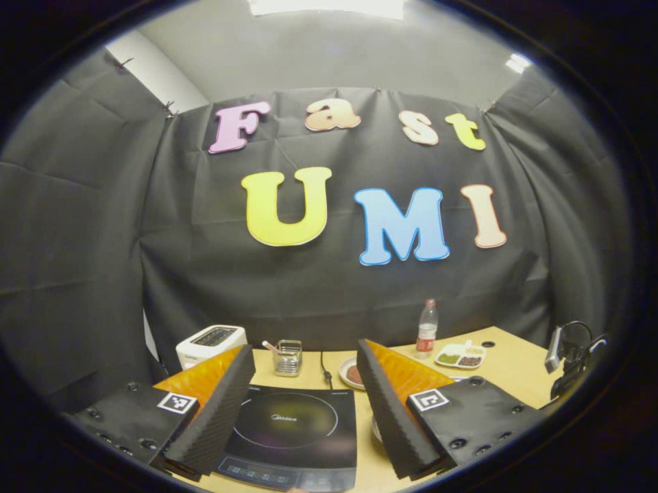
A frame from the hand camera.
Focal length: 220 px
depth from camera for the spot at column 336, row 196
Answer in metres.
0.828 m.
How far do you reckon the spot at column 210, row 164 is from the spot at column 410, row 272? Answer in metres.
1.000 m.
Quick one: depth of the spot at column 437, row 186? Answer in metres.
0.832 m.
